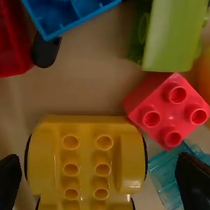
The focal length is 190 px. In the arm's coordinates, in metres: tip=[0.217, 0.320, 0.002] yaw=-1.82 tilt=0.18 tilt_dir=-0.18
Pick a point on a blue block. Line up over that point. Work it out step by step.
Blue block: pixel (70, 5)
Spot straight below the gripper: (99, 163)
Offset right in the picture ≈ -0.011 m
Offset up in the picture ≈ 0.072 m
Picture right, in the arm's axes = (cos(yaw), sin(yaw)) = (cos(-1.82), sin(-1.82)) = (-0.247, -0.969)
Picture up, in the arm's axes = (-sin(yaw), cos(yaw)) = (0.969, -0.247)
Move = offset right * picture right + offset up * picture up = -0.011 * (-0.247, -0.969) + 0.072 * (0.969, -0.247) = (0.072, -0.007) m
Target = tip + move = (0.217, 0.320) + (0.072, -0.007) = (0.289, 0.313) m
Distance to move = sqrt(0.072^2 + (-0.007)^2) = 0.072 m
Already lined up (within 0.02 m)? 0.072 >= 0.02, so no
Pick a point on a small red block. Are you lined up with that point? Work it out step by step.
Small red block: pixel (167, 110)
Spot straight below the gripper: (99, 163)
Offset right in the picture ≈ 0.034 m
Offset up in the picture ≈ 0.026 m
Picture right, in the arm's axes = (cos(yaw), sin(yaw)) = (cos(-1.82), sin(-1.82)) = (-0.247, -0.969)
Picture up, in the arm's axes = (-sin(yaw), cos(yaw)) = (0.969, -0.247)
Move = offset right * picture right + offset up * picture up = 0.034 * (-0.247, -0.969) + 0.026 * (0.969, -0.247) = (0.017, -0.039) m
Target = tip + move = (0.217, 0.320) + (0.017, -0.039) = (0.234, 0.281) m
Distance to move = sqrt(0.017^2 + (-0.039)^2) = 0.043 m
Lined up (within 0.02 m)? 0.043 >= 0.02, so no
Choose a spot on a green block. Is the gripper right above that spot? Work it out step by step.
Green block: pixel (174, 30)
Spot straight below the gripper: (99, 163)
Offset right in the picture ≈ 0.030 m
Offset up in the picture ≈ 0.063 m
Picture right, in the arm's axes = (cos(yaw), sin(yaw)) = (cos(-1.82), sin(-1.82)) = (-0.247, -0.969)
Picture up, in the arm's axes = (-sin(yaw), cos(yaw)) = (0.969, -0.247)
Move = offset right * picture right + offset up * picture up = 0.030 * (-0.247, -0.969) + 0.063 * (0.969, -0.247) = (0.054, -0.045) m
Target = tip + move = (0.217, 0.320) + (0.054, -0.045) = (0.271, 0.275) m
Distance to move = sqrt(0.054^2 + (-0.045)^2) = 0.070 m
Lined up (within 0.02 m)? 0.070 >= 0.02, so no
